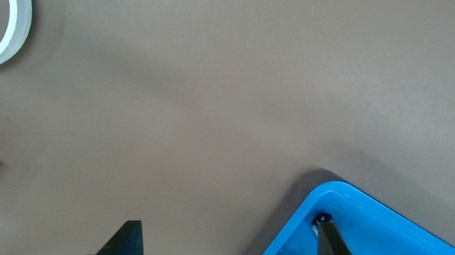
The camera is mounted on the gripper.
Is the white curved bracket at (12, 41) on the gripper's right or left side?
left
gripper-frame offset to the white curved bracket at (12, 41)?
left 25.0 cm, up 14.1 cm, forward 17.4 cm
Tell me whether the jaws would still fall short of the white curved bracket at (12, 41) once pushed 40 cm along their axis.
no
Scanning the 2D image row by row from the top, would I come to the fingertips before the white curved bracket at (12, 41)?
no
